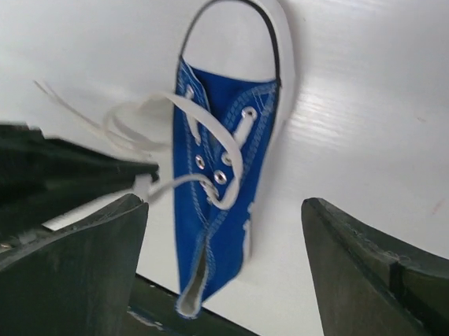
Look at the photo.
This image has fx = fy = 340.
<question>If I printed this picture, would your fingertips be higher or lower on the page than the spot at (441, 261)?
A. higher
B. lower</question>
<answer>A. higher</answer>
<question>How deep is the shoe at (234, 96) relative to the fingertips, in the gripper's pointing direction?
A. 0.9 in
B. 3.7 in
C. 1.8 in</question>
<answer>B. 3.7 in</answer>
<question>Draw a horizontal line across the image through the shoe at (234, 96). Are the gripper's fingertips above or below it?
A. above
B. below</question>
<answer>B. below</answer>
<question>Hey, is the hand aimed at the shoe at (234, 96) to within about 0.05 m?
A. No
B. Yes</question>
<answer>B. Yes</answer>
